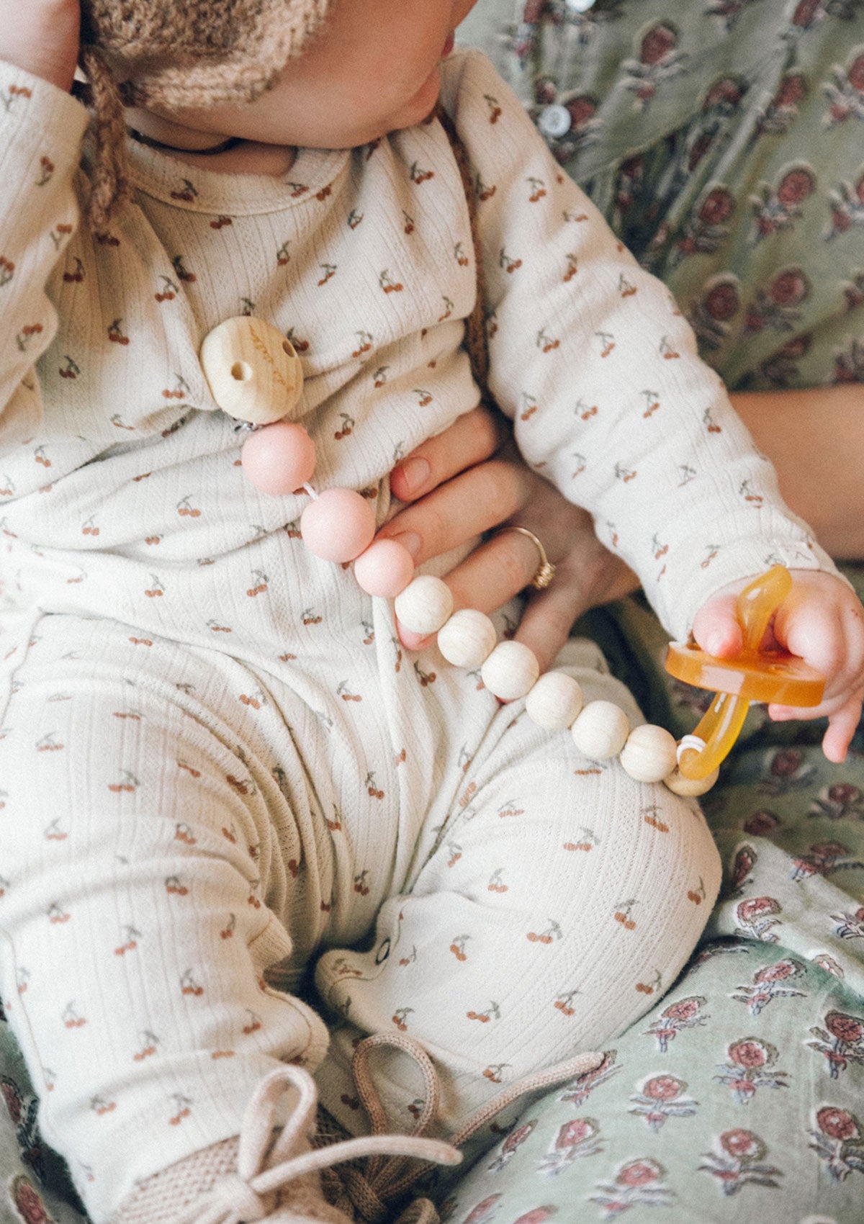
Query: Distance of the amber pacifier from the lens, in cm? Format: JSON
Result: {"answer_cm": 38.4}
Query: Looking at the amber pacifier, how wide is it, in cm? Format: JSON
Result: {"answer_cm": 3.9}
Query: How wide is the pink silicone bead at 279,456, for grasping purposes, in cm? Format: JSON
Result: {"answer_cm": 1.9}
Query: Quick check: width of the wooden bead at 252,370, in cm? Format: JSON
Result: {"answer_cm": 2.9}
